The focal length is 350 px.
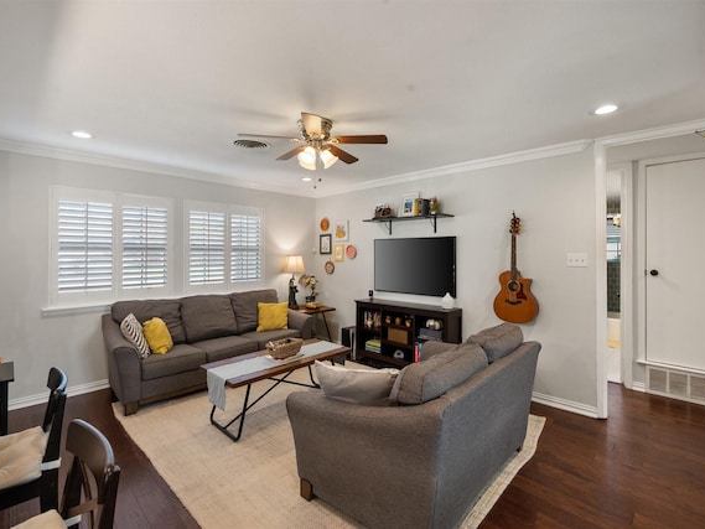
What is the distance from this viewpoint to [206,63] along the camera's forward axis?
1.97m

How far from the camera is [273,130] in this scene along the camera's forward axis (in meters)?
3.00

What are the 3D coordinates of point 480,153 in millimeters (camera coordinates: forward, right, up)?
(3592, 1325, 1154)

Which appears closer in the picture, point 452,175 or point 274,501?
point 274,501

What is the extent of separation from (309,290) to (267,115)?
349 cm

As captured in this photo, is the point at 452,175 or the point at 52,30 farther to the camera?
the point at 452,175

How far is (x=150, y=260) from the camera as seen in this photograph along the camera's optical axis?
423 centimetres

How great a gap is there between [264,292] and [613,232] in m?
5.91

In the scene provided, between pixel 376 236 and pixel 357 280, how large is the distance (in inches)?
29.0

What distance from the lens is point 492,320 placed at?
12.4ft

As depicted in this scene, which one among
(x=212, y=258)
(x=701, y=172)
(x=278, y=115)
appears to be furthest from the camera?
(x=212, y=258)

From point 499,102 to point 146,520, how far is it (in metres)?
3.33

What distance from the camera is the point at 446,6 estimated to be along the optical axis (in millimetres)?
1477

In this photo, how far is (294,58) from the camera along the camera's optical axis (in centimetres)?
190

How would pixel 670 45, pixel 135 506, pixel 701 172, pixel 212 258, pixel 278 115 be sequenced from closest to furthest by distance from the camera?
pixel 670 45 → pixel 135 506 → pixel 278 115 → pixel 701 172 → pixel 212 258

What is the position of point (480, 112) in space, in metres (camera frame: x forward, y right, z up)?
(2.56, 0.94, 1.12)

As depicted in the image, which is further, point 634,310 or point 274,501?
point 634,310

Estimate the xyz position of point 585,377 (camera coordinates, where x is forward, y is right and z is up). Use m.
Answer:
(3.17, 2.16, -1.04)

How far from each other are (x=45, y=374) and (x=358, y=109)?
3.89 m

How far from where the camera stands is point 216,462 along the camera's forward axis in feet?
8.13

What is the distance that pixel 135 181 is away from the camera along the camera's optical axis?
13.5 ft

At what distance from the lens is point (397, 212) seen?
4683mm

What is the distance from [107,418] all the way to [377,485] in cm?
275
